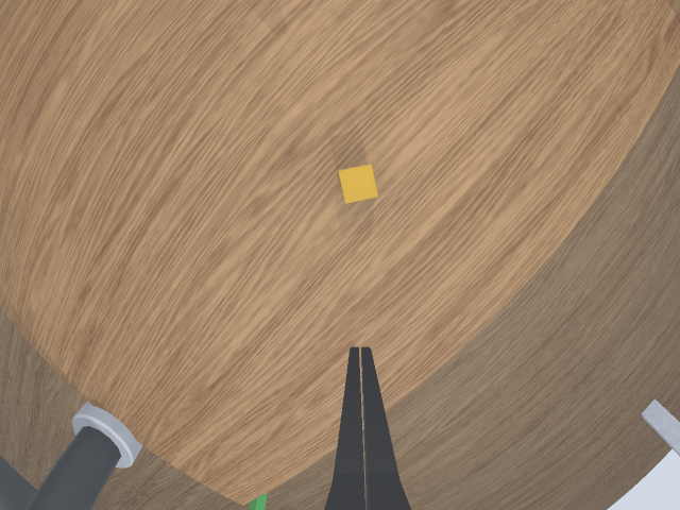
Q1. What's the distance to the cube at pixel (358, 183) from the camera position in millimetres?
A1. 203 millimetres

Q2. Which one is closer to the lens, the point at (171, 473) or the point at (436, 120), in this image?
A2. the point at (436, 120)

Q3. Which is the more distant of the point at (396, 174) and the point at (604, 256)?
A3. the point at (604, 256)

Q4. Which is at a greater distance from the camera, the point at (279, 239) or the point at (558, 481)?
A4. the point at (558, 481)

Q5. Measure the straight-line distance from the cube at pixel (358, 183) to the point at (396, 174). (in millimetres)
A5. 36 millimetres

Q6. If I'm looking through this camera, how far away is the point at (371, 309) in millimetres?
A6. 250 millimetres

